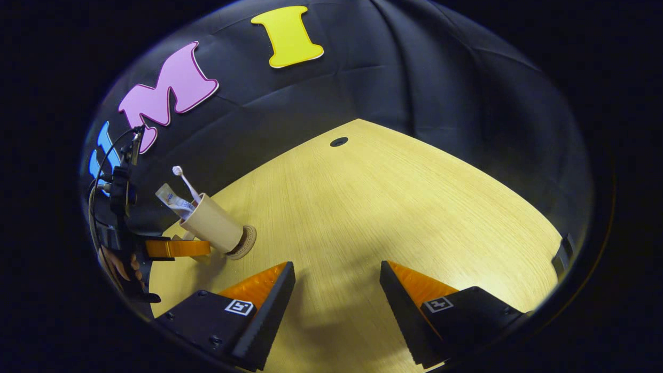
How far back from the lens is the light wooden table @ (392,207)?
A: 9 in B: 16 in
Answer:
A
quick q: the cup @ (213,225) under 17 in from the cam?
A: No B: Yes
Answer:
B
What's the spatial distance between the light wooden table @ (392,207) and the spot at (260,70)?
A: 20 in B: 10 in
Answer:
A
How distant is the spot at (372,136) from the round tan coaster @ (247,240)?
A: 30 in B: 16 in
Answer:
B
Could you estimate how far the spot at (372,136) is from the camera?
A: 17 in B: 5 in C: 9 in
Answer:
A
